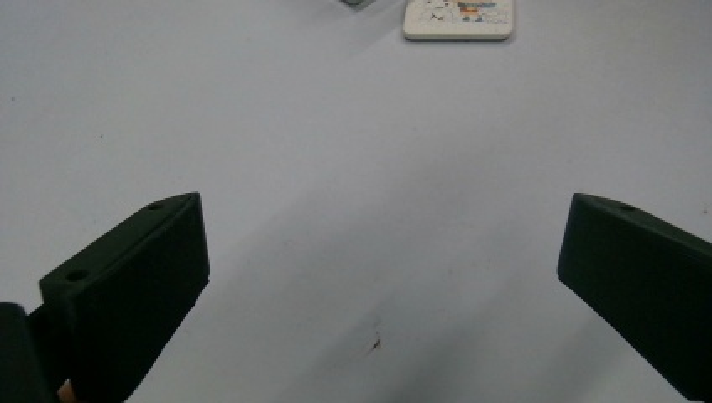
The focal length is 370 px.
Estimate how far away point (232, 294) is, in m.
0.150
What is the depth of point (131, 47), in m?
0.239
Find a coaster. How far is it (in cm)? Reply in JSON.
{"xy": [439, 19], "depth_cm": 19.8}
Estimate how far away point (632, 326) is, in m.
0.075
